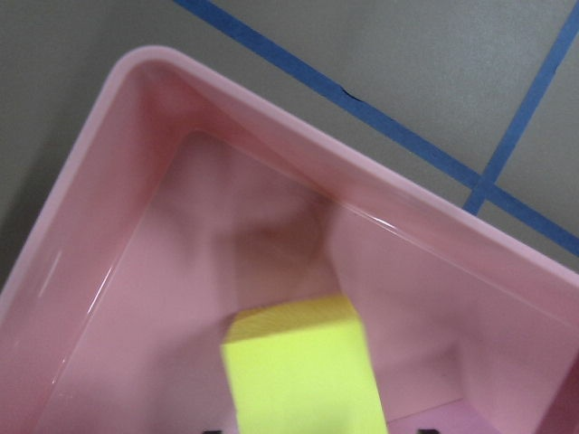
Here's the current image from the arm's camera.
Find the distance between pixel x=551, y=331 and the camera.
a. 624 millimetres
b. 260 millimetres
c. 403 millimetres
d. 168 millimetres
b
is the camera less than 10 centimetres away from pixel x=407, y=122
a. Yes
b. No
b
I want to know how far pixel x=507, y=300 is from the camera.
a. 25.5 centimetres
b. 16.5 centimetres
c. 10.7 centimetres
a
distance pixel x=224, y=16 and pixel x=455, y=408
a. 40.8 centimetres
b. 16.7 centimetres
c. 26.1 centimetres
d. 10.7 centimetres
c
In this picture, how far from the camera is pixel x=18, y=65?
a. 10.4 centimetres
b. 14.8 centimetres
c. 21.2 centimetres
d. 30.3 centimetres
c
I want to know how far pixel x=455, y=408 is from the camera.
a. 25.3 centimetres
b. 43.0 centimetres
a
